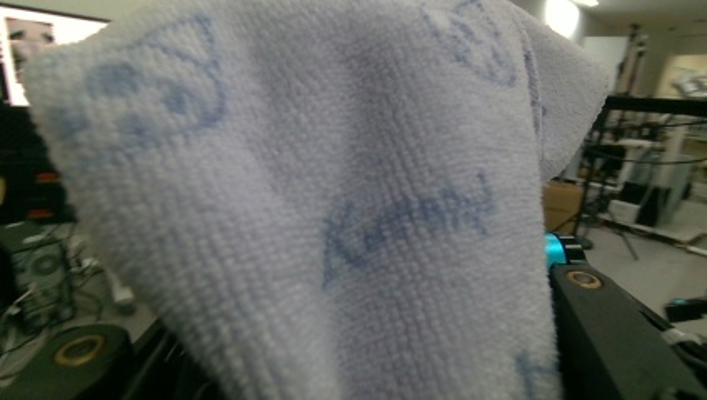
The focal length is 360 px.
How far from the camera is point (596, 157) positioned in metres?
3.047

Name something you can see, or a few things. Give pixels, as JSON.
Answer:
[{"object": "towel", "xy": [317, 192]}]

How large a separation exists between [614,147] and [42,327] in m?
3.970

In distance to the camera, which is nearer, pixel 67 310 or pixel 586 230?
pixel 67 310

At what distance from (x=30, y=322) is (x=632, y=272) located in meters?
3.020

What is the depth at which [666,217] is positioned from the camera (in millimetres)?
2896

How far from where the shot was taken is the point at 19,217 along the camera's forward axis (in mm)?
1324

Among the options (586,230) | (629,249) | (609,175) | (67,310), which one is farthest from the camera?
(609,175)

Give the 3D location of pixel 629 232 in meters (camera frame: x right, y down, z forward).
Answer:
(2.195, 0.269, 2.834)

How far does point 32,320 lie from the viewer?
1320 millimetres

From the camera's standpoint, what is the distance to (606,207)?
2895mm

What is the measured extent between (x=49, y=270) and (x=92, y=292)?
0.279 metres

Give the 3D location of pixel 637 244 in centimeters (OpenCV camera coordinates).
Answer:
(210.4, 33.6, 263.7)

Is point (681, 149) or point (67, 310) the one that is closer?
point (67, 310)

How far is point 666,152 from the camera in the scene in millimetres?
2924

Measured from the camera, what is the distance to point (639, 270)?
2.210 meters

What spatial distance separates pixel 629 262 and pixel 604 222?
619 millimetres

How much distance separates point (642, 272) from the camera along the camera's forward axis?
7.208 feet
